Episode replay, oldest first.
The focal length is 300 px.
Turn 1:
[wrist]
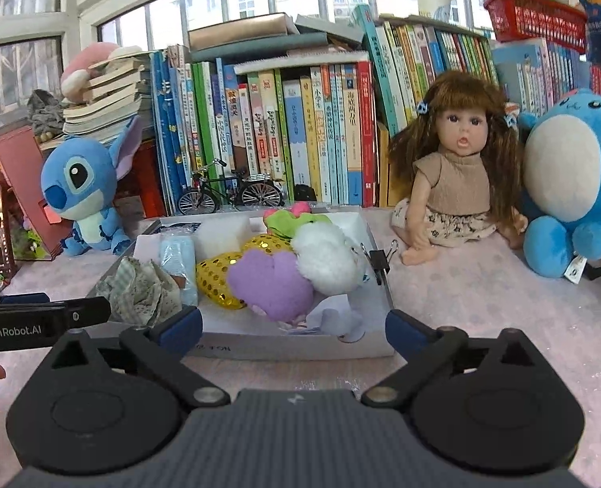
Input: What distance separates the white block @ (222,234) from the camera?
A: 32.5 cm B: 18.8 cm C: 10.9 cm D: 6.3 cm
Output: A
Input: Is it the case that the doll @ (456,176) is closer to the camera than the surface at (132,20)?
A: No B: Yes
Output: B
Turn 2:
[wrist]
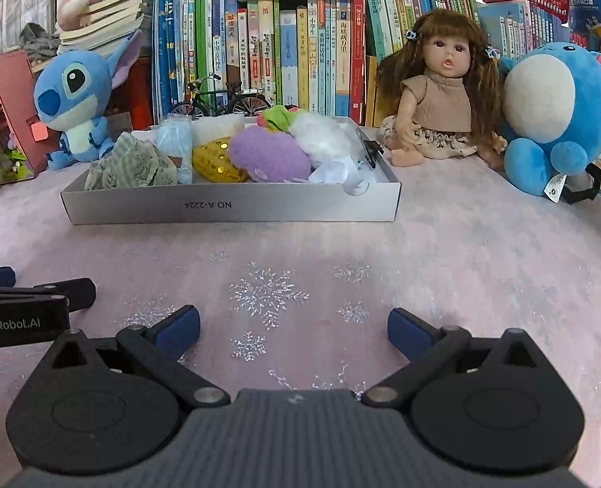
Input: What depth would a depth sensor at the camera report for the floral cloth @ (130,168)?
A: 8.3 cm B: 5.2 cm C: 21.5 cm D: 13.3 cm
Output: C
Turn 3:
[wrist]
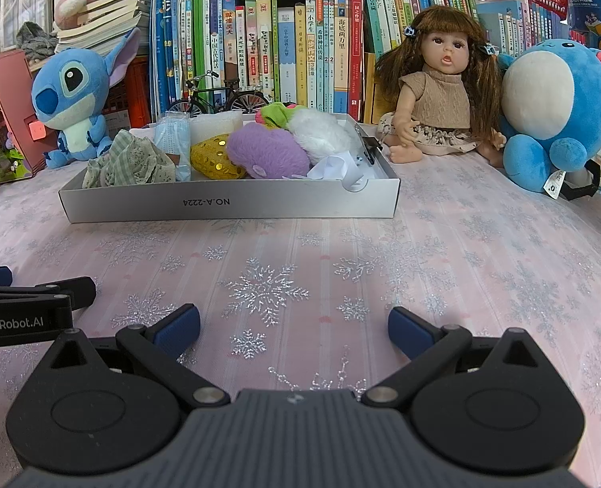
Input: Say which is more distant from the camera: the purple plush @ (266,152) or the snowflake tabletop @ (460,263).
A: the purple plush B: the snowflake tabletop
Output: A
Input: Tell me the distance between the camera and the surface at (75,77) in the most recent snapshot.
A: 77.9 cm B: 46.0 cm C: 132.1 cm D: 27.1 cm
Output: D
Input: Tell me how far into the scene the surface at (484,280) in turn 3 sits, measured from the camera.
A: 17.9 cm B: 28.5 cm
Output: A
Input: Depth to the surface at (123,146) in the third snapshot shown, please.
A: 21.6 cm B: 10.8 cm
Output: A
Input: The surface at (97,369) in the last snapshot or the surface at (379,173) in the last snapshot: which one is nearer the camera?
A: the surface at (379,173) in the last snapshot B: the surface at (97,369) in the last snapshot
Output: B
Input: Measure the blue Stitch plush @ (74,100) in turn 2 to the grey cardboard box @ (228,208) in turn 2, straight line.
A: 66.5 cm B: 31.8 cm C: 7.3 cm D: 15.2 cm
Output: B
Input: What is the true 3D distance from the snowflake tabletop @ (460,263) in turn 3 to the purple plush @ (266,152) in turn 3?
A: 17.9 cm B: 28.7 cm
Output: A
